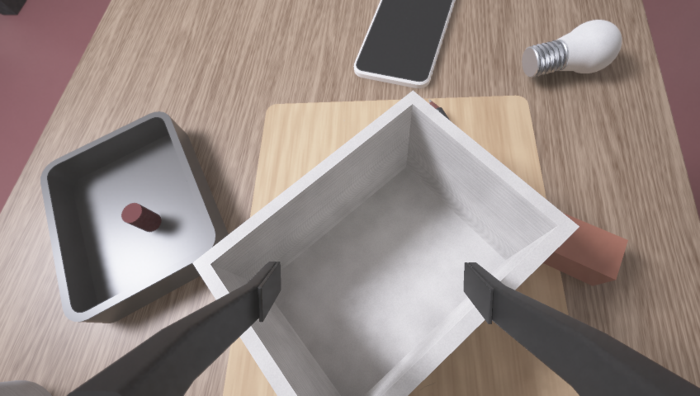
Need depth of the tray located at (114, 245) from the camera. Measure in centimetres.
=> I'd say 28.8 cm.
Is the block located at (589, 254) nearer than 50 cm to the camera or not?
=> yes
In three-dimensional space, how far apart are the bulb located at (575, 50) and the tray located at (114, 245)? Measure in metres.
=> roughly 0.412 m
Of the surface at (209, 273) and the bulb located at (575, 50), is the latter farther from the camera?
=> yes
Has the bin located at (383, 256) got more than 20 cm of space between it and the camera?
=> yes
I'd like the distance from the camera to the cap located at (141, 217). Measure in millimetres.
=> Its depth is about 269 mm.
